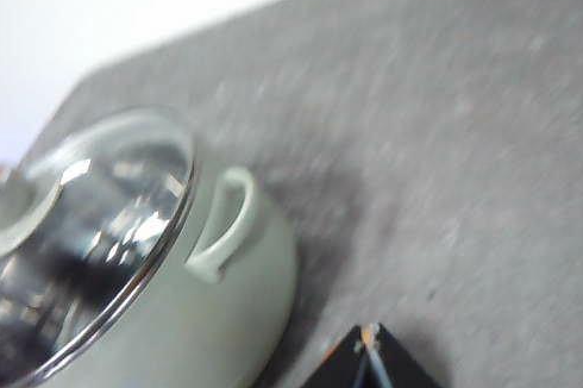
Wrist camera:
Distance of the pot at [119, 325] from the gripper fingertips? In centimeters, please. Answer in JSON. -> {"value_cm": 21.1}
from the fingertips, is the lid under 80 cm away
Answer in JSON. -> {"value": true}
